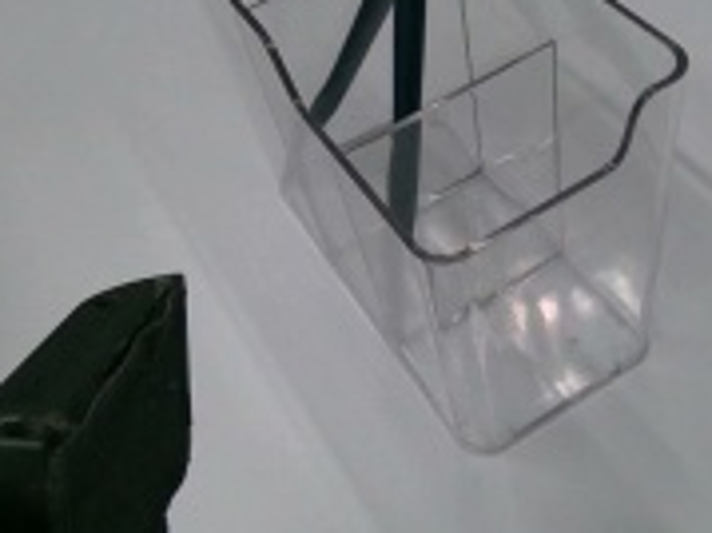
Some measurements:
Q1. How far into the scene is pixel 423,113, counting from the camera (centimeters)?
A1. About 19.1 cm

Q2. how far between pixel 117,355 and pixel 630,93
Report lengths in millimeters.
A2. About 134 mm

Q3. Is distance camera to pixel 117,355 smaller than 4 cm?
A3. No

